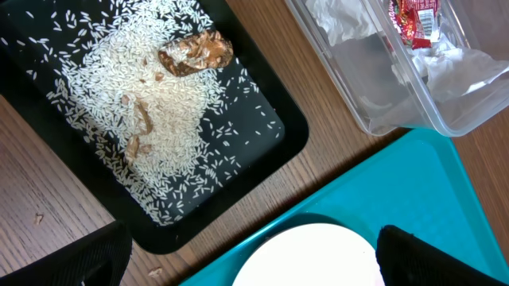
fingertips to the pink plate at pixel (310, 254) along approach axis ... 5.2in
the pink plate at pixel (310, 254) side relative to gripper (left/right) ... right
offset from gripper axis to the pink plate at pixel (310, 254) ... right 2.4in; down 6.4in
